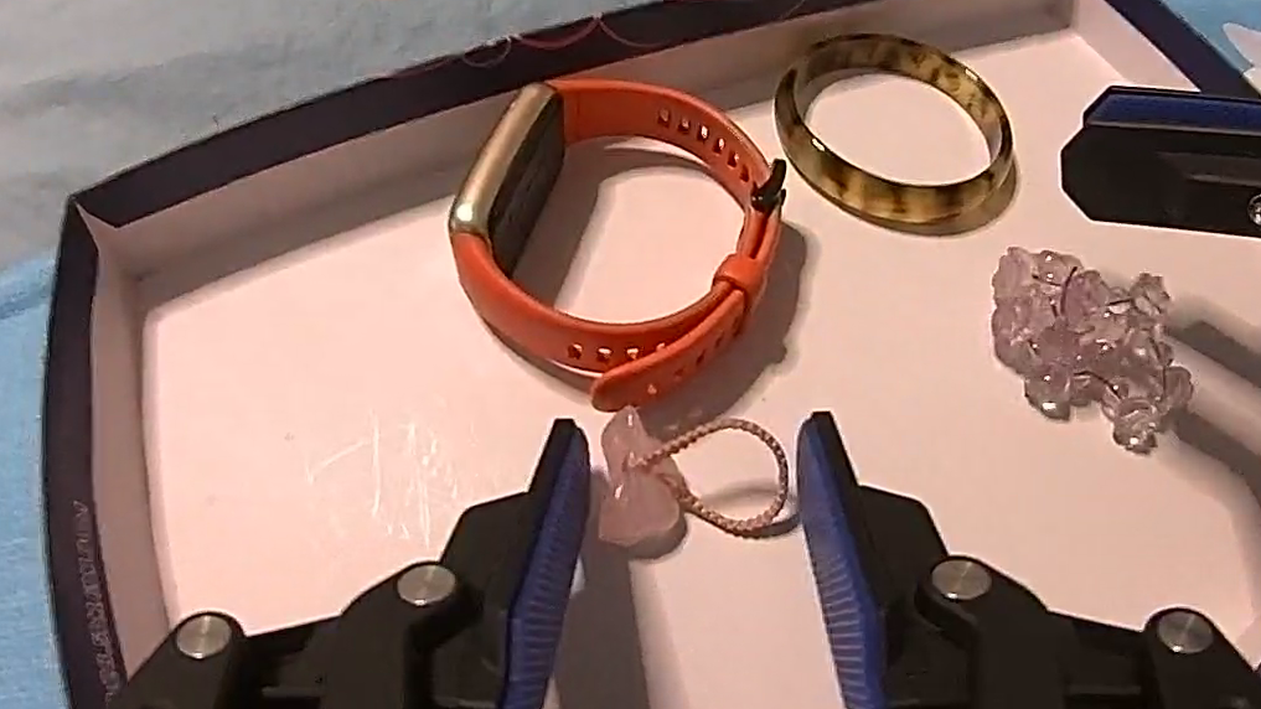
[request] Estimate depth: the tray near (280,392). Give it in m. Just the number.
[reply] 0.136
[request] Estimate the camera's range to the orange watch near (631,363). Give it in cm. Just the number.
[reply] 12.9
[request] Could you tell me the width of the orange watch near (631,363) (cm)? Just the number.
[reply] 6.1
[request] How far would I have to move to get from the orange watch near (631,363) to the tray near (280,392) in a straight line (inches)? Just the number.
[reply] 2.9
